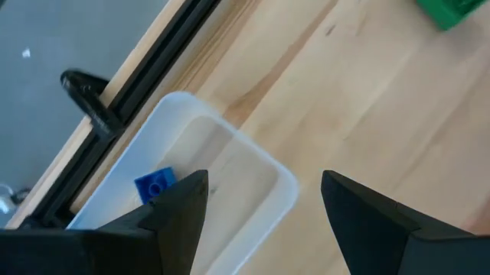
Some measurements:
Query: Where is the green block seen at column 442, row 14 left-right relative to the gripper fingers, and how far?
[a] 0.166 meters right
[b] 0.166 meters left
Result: [a]
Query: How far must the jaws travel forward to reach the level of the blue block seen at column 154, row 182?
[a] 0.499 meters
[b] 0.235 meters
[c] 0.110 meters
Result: [c]
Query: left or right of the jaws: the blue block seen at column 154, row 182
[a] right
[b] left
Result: [b]
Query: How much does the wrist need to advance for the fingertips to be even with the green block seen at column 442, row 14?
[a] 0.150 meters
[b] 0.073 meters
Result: [a]
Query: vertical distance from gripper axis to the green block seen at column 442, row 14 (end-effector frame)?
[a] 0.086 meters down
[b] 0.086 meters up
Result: [b]
